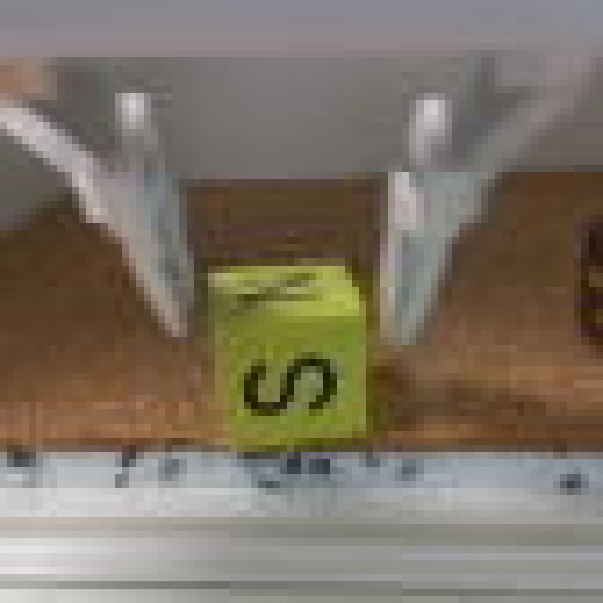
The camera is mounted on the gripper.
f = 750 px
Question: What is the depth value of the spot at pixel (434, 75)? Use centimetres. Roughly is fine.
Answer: 43

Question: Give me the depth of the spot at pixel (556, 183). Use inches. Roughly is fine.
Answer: 16

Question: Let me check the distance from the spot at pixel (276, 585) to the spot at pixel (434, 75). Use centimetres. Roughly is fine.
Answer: 35

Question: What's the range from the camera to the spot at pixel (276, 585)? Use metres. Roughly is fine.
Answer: 0.15

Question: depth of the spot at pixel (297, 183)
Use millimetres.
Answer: 438

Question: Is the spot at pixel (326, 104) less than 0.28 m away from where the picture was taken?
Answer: No.

